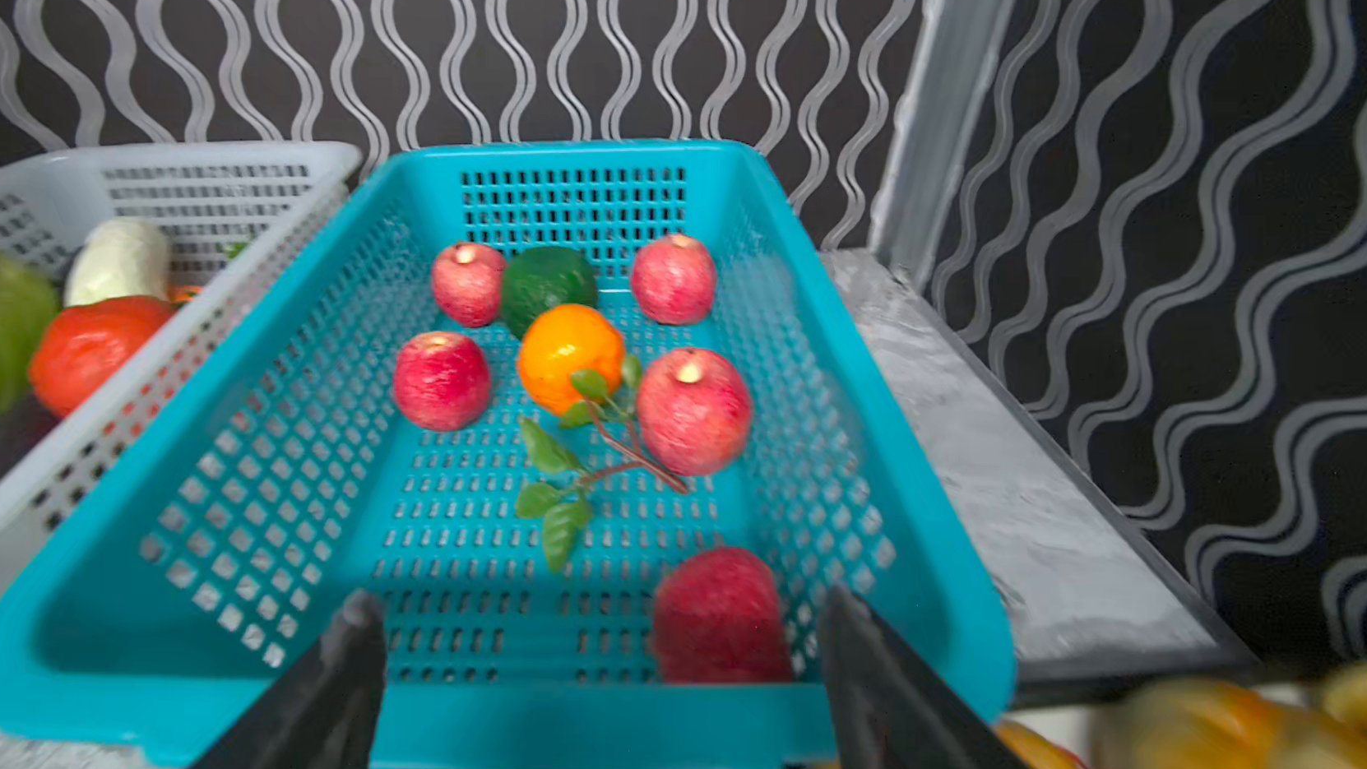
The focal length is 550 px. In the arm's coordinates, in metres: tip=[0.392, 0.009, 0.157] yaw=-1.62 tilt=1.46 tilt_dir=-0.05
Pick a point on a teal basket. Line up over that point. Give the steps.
Teal basket: pixel (441, 728)
Spot straight below the gripper: (603, 743)
Gap right in the picture ≈ -0.036 m
Gap up in the picture ≈ 0.003 m
Picture right, in the arm's axes = (cos(yaw), sin(yaw)) = (cos(-1.62), sin(-1.62)) = (-0.049, -0.999)
Picture up, in the arm's axes = (-sin(yaw), cos(yaw)) = (0.999, -0.049)
Move = gap right × picture right + gap up × picture up = -0.036 × (-0.049, -0.999) + 0.003 × (0.999, -0.049) = (0.005, 0.036) m
Goal = tip + move = (0.392, 0.009) + (0.005, 0.036) = (0.397, 0.045) m
Length of the move = √(0.005² + 0.036²) = 0.036 m
Lined up already (within 0.02 m)? 0.036 ≥ 0.02, so no
